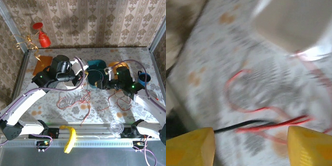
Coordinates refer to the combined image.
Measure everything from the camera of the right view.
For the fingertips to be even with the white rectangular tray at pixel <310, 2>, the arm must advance 30 cm.
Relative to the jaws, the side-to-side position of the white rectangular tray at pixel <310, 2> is 12 cm to the right.
